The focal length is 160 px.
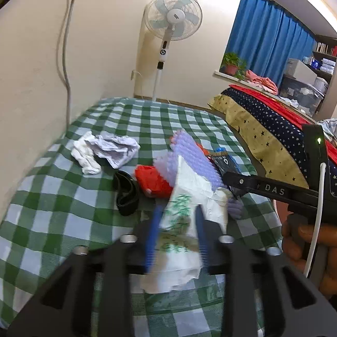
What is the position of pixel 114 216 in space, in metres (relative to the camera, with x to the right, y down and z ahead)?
(-0.073, 0.063, 0.201)

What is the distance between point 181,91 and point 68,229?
1.573 metres

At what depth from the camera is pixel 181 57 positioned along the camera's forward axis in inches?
48.36

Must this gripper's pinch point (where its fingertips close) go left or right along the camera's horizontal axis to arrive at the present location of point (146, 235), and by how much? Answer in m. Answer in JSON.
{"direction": "left", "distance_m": 0.021}

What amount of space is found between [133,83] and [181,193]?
1451mm

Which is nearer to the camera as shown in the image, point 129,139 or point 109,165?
point 109,165

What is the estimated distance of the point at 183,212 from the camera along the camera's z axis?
125 millimetres

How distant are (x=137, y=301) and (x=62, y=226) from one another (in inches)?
4.78

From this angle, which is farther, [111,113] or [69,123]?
[111,113]

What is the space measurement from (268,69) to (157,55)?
175.1 centimetres

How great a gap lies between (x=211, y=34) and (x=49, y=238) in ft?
5.655

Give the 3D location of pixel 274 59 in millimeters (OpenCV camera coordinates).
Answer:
(1586, -1684, 1598)

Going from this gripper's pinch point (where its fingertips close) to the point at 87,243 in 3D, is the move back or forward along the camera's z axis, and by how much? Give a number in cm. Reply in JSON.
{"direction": "forward", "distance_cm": 2.2}

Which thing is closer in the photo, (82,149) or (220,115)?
(82,149)

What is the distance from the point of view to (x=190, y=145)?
19.3cm

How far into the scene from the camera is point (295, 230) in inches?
5.09

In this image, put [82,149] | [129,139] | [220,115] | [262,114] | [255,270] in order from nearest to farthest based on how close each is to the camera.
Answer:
[255,270]
[82,149]
[129,139]
[262,114]
[220,115]

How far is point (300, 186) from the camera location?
390mm

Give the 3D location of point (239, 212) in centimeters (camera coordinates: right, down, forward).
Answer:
(11.2, 7.0, 23.0)

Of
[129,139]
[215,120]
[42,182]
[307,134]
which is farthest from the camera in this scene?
[215,120]

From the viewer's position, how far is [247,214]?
0.780ft

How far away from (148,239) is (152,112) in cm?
47.4

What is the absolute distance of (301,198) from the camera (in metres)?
0.113

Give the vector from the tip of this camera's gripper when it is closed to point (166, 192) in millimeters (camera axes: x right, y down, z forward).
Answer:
(-11, -2, 93)

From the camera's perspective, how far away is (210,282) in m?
0.148

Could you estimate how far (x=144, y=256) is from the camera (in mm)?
71

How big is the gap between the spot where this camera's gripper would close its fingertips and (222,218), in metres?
0.055
